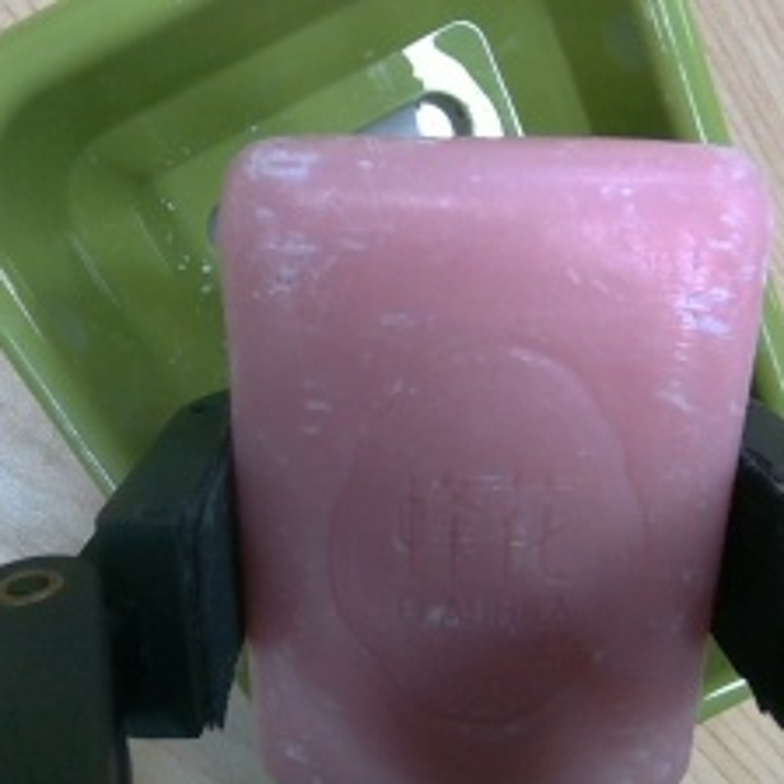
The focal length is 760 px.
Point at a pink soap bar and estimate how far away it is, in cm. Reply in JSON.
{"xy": [491, 288], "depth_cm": 6.6}
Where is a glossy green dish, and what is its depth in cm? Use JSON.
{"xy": [99, 113], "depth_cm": 9.5}
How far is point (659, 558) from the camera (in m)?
0.07
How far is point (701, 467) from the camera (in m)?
0.07
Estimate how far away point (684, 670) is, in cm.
7.8
